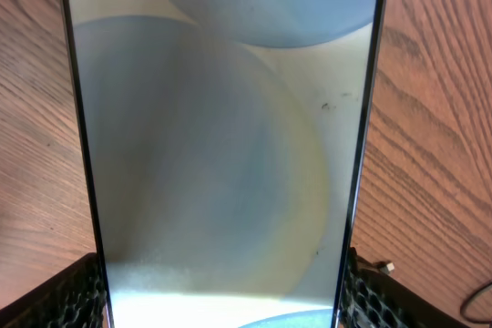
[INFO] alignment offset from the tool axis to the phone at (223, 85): left 0.00 m, up 0.06 m
